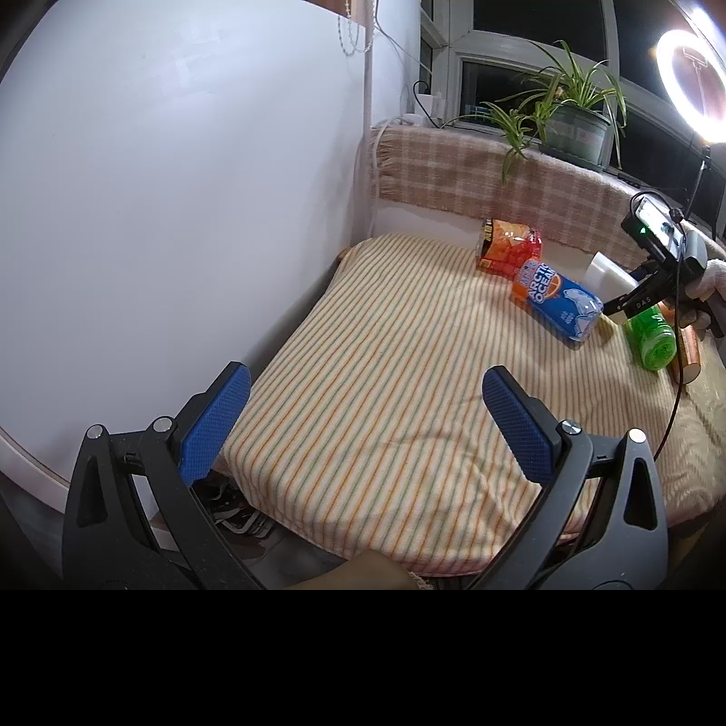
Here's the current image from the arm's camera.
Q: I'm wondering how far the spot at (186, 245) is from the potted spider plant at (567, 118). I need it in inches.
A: 24.9
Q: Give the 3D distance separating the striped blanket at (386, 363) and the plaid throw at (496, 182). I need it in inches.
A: 13.4
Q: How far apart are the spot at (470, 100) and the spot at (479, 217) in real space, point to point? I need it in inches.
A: 34.8
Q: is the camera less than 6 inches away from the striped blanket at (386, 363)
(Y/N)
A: N
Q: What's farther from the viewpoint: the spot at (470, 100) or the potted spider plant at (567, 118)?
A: spot at (470, 100)
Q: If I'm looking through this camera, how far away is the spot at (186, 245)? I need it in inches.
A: 8.7
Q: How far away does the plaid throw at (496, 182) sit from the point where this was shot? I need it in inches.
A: 15.8
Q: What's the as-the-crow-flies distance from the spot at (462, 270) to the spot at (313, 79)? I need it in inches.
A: 14.2
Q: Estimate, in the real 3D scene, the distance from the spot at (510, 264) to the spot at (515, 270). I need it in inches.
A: 0.5
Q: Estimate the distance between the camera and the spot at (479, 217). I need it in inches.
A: 17.6
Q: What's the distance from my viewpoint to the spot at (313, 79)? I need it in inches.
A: 11.4
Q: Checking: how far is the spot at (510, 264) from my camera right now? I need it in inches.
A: 15.2
